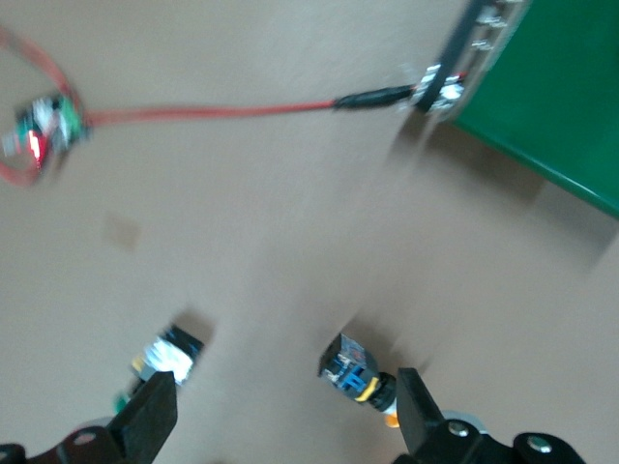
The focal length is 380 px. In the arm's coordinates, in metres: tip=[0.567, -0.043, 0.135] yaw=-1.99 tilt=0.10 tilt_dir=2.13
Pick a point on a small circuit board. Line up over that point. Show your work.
Small circuit board: at (44, 131)
Going straight down, the gripper lands at: (310, 281)
Error right in the picture ≈ -0.201 m
Error up in the picture ≈ 0.124 m
Picture right, in the arm's axes = (cos(yaw), sin(yaw)) = (cos(-1.99), sin(-1.99)) = (-0.407, -0.913)
Picture up, in the arm's axes = (-sin(yaw), cos(yaw)) = (0.913, -0.407)
Move = error right × picture right + error up × picture up = -0.201 × (-0.407, -0.913) + 0.124 × (0.913, -0.407) = (0.195, 0.133) m
Goal = tip + move = (0.567, -0.043) + (0.195, 0.133) = (0.762, 0.090) m
Length of the move = √(0.195² + 0.133²) = 0.236 m
Already lined up (within 0.02 m)? 0.236 ≥ 0.02, so no
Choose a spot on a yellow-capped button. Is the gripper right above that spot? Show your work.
Yellow-capped button: at (356, 370)
Going straight down, the gripper lands at: (310, 281)
Error right in the picture ≈ 0.036 m
Error up in the picture ≈ -0.062 m
Picture right, in the arm's axes = (cos(yaw), sin(yaw)) = (cos(-1.99), sin(-1.99)) = (-0.407, -0.913)
Picture up, in the arm's axes = (-sin(yaw), cos(yaw)) = (0.913, -0.407)
Move = error right × picture right + error up × picture up = 0.036 × (-0.407, -0.913) + (-0.062) × (0.913, -0.407) = (-0.071, -0.008) m
Goal = tip + move = (0.567, -0.043) + (-0.071, -0.008) = (0.496, -0.051) m
Length of the move = √((-0.071)² + (-0.008)²) = 0.071 m
Lined up (within 0.02 m)? 0.071 ≥ 0.02, so no
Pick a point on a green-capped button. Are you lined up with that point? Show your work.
Green-capped button: at (162, 356)
Going straight down, the gripper lands at: (310, 281)
Error right in the picture ≈ -0.116 m
Error up in the picture ≈ -0.052 m
Picture right, in the arm's axes = (cos(yaw), sin(yaw)) = (cos(-1.99), sin(-1.99)) = (-0.407, -0.913)
Picture up, in the arm's axes = (-sin(yaw), cos(yaw)) = (0.913, -0.407)
Move = error right × picture right + error up × picture up = -0.116 × (-0.407, -0.913) + (-0.052) × (0.913, -0.407) = (0.000, 0.127) m
Goal = tip + move = (0.567, -0.043) + (0.000, 0.127) = (0.567, 0.084) m
Length of the move = √(0.000² + 0.127²) = 0.127 m
Lined up (within 0.02 m)? 0.127 ≥ 0.02, so no
